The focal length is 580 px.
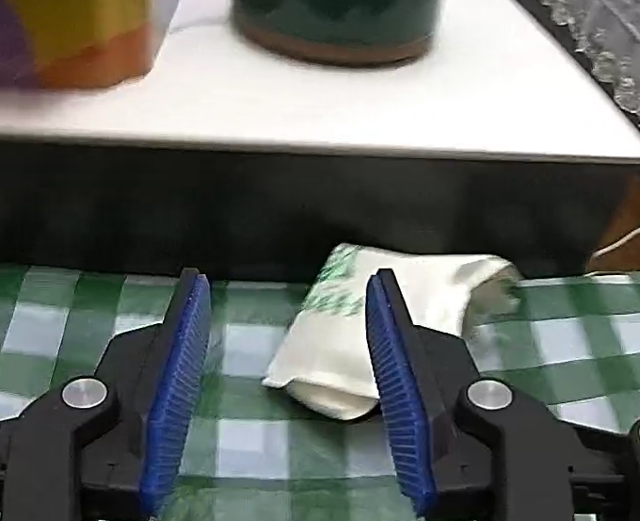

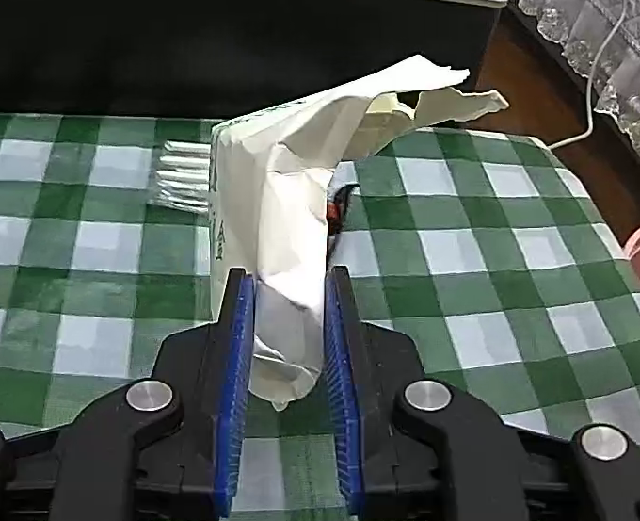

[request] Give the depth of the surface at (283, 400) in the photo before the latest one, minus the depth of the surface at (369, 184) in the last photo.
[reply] -1.8 in.
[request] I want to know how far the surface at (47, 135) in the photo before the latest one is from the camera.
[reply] 10.1 in.
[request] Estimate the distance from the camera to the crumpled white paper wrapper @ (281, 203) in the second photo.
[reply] 4.9 in.
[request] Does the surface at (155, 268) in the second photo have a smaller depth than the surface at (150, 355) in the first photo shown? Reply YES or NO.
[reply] NO.
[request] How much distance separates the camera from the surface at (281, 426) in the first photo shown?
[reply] 10.9 in.
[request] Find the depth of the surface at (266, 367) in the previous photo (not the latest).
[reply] 11.7 in.
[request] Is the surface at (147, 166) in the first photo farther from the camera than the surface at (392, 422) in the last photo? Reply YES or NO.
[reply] YES.
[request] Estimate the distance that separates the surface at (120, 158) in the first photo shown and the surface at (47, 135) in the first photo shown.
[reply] 1.5 in.
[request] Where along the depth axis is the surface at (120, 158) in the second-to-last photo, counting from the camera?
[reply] 10.6 in.
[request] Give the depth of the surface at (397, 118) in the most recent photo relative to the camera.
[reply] 5.4 in.
